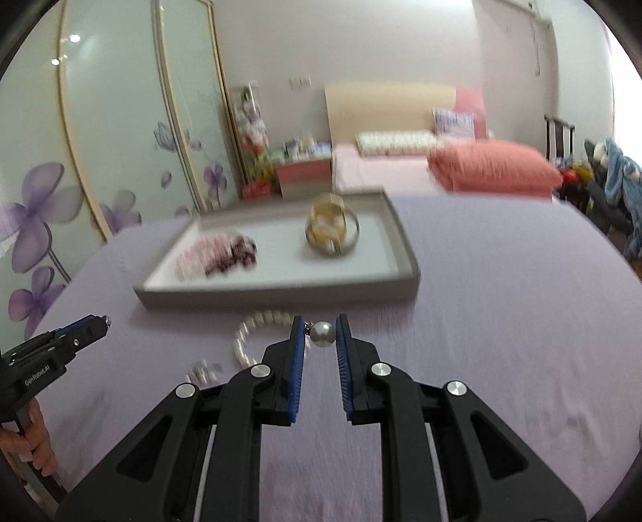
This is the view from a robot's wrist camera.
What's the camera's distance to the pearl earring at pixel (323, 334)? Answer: 119 mm
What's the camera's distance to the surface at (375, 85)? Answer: 1667 mm
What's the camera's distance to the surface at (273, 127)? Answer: 1985 mm
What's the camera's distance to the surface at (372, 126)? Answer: 1867 mm
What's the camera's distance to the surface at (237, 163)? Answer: 2119 mm
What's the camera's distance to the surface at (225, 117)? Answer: 1827 mm
